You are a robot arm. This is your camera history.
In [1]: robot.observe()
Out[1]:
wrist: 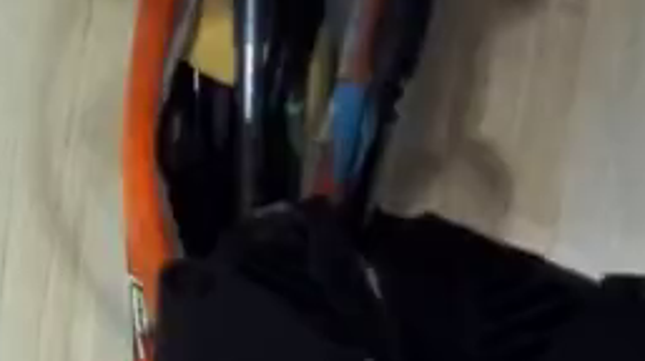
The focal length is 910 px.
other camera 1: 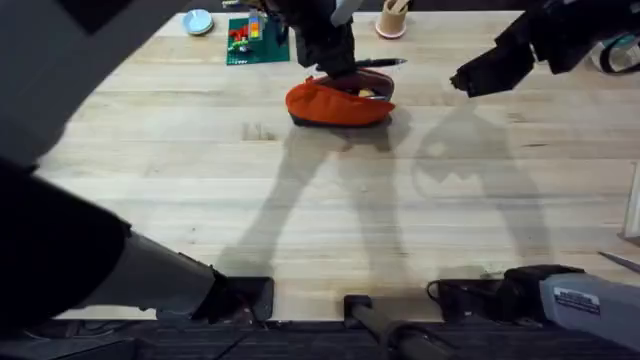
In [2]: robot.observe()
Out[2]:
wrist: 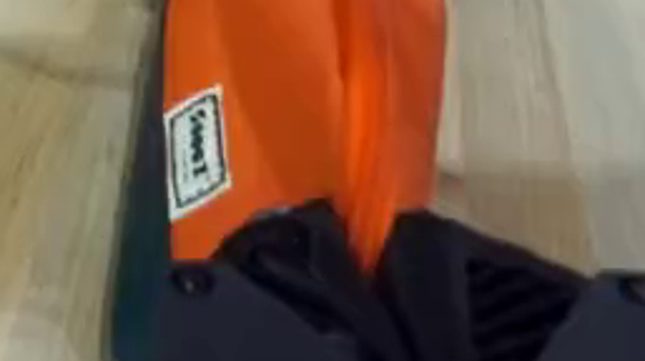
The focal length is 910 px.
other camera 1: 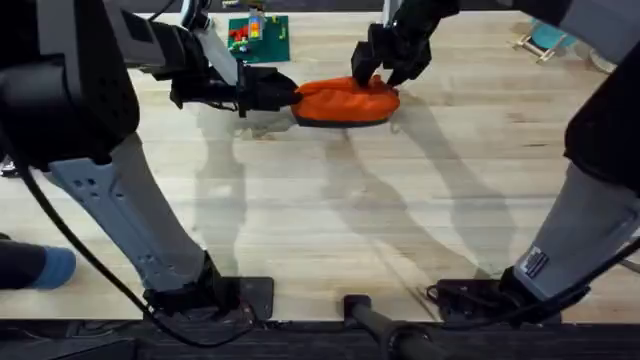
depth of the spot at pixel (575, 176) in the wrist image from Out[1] 38.6cm
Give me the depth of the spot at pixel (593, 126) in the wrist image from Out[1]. 38.5cm
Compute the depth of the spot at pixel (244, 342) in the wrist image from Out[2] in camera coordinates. 13.1cm
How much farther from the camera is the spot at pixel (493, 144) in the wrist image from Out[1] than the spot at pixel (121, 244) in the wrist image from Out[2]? 11.3cm
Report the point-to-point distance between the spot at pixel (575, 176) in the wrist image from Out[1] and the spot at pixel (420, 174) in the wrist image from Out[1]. 5.8cm
